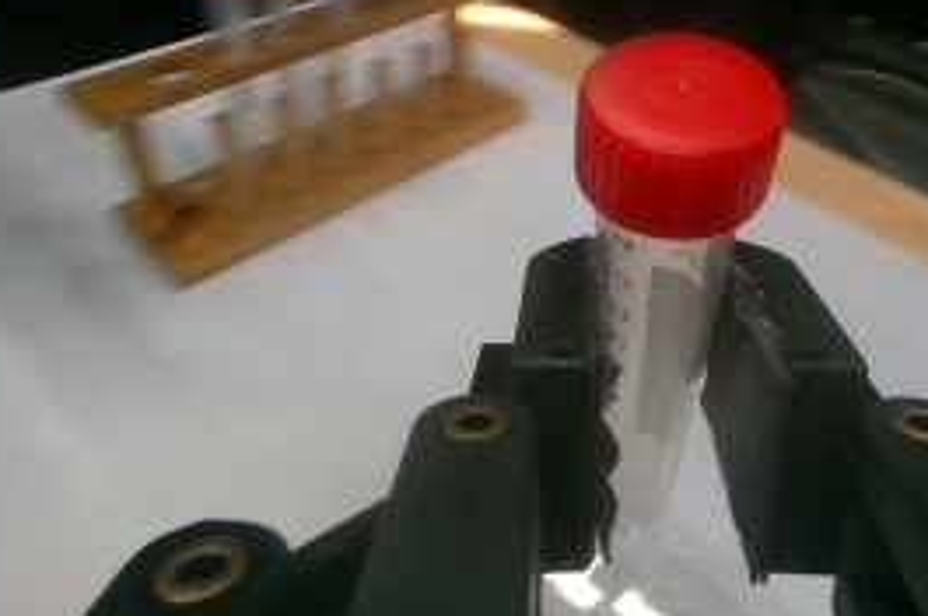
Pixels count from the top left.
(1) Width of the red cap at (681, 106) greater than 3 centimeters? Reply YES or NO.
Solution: NO.
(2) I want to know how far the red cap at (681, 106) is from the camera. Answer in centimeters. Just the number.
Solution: 6.4
